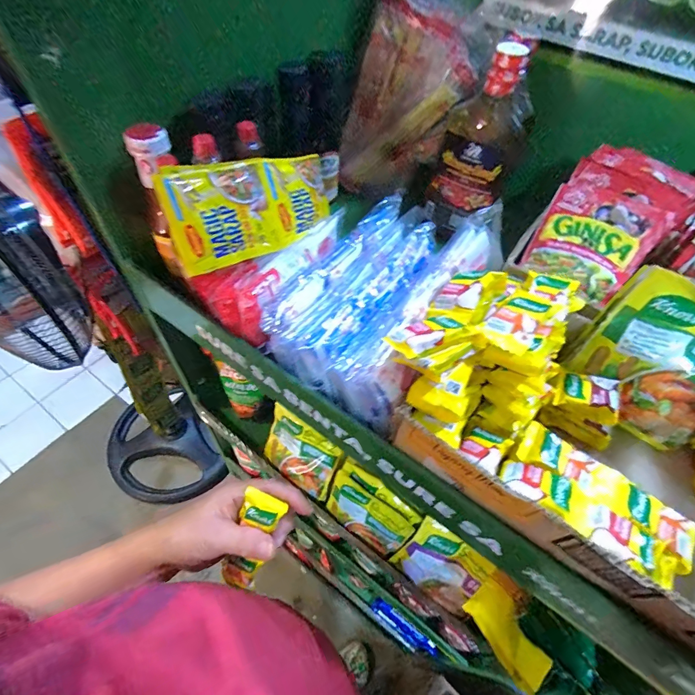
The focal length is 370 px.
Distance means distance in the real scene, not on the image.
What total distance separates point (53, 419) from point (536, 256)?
1.746 metres

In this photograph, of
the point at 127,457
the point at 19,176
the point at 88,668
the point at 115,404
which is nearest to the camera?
the point at 88,668

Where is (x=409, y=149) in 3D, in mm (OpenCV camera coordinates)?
(80, -256, 482)

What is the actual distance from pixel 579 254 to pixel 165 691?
0.504 metres

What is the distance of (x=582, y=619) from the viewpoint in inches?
9.85

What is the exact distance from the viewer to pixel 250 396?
0.559 metres

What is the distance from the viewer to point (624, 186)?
15.30 inches

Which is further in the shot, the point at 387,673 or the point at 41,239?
the point at 387,673

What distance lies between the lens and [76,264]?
17.23 inches

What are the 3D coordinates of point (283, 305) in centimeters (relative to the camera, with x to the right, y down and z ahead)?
(-5.2, -3.4, 30.0)

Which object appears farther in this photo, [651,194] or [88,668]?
[651,194]

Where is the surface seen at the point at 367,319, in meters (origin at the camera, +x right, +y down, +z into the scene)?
(0.016, -0.023, 0.308)

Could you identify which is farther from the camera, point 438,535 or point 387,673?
point 387,673

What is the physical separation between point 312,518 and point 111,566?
1.552 feet

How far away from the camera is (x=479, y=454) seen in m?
0.282

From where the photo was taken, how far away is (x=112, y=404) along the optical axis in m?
1.429

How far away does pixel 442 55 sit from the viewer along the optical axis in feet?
1.358

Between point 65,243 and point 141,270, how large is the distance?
0.305 ft

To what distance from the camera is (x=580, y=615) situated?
0.250 metres

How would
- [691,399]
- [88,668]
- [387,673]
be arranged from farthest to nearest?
[387,673] > [691,399] > [88,668]

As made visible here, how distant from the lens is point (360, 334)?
0.300 metres

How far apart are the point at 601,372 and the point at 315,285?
0.256 metres

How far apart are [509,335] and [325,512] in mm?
403
